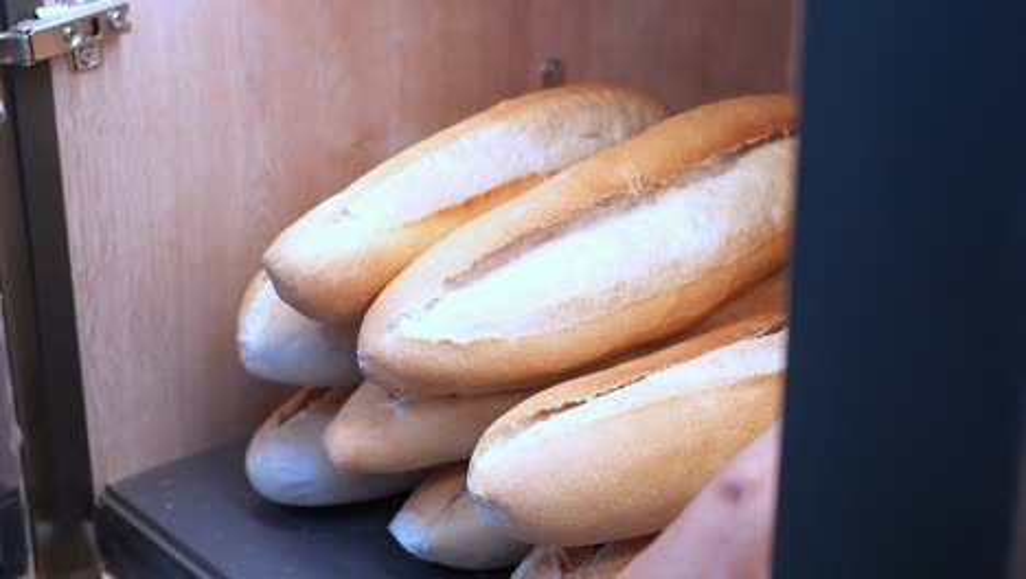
How wide do my fingers need to spread to hold the baguette at (595, 259)?
A) 14.7 cm
B) 9.9 cm
=> B
Estimate depth: the baguette at (595, 259).
A) 116.4 cm
B) 75.6 cm
C) 49.0 cm
D) 31.8 cm
=> A
